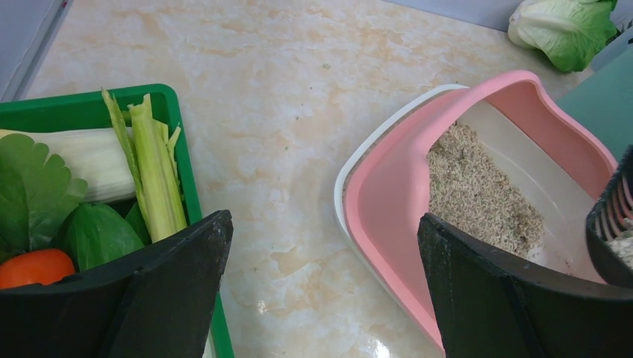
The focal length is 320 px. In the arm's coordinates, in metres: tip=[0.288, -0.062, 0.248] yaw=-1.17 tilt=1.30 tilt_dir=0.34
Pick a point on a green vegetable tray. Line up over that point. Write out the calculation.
Green vegetable tray: at (69, 112)
Going straight down, the gripper lands at: (275, 280)
Gap right in the picture ≈ -0.222 m
Gap up in the picture ≈ 0.148 m
Picture right, in the arm's axes = (cos(yaw), sin(yaw)) = (cos(-1.17), sin(-1.17)) = (0.390, -0.921)
Picture up, in the arm's axes = (-sin(yaw), cos(yaw)) = (0.921, 0.390)
Move = gap right · picture right + gap up · picture up = -0.222 · (0.390, -0.921) + 0.148 · (0.921, 0.390) = (0.050, 0.262) m
Target = tip + move = (0.288, -0.062) + (0.050, 0.262) = (0.338, 0.200) m
Length of the move = √(0.050² + 0.262²) = 0.267 m
Lined up already (within 0.02 m)? 0.267 ≥ 0.02, so no
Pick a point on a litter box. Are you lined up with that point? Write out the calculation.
Litter box: at (557, 163)
Going straight down, the gripper lands at: (275, 280)
Gap right in the picture ≈ 0.334 m
Gap up in the picture ≈ 0.138 m
Picture right, in the arm's axes = (cos(yaw), sin(yaw)) = (cos(-1.17), sin(-1.17)) = (0.390, -0.921)
Picture up, in the arm's axes = (-sin(yaw), cos(yaw)) = (0.921, 0.390)
Move = gap right · picture right + gap up · picture up = 0.334 · (0.390, -0.921) + 0.138 · (0.921, 0.390) = (0.257, -0.254) m
Target = tip + move = (0.288, -0.062) + (0.257, -0.254) = (0.545, -0.316) m
Length of the move = √(0.257² + (-0.254)²) = 0.361 m
Lined up (within 0.02 m)? 0.361 ≥ 0.02, so no
